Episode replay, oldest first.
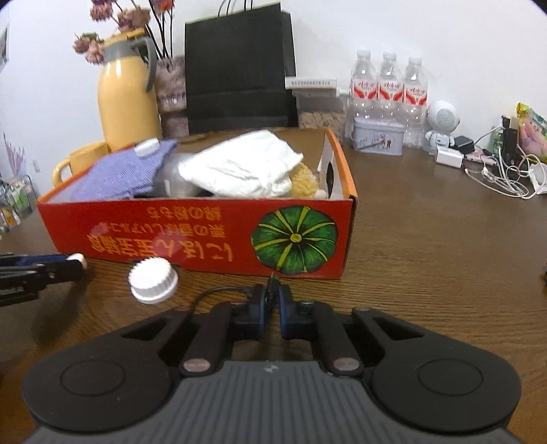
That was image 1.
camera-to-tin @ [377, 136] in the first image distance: 45.7 centimetres.
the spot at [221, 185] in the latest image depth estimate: 19.8 centimetres.
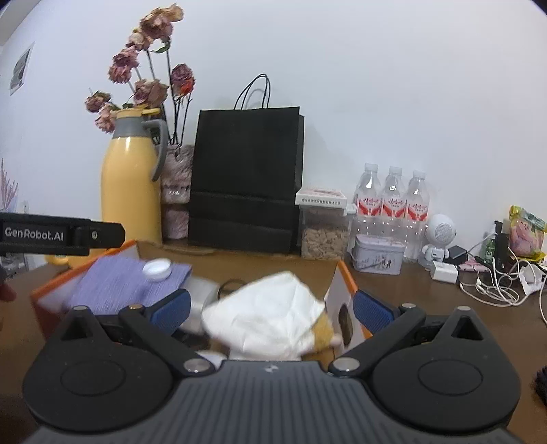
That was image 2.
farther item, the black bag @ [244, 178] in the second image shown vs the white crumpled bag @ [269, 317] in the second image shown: The black bag.
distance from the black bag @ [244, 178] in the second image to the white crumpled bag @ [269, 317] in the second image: 39.9 centimetres.
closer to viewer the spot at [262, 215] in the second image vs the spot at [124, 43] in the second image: The spot at [262, 215] in the second image.
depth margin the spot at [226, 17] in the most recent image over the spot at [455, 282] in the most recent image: 12.9 centimetres.
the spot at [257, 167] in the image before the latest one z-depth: 21.1 centimetres.
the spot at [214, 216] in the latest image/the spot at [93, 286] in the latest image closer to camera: The spot at [93, 286] in the latest image.
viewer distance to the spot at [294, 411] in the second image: 4.0 centimetres.
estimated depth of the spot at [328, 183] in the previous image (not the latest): 27.4 centimetres.
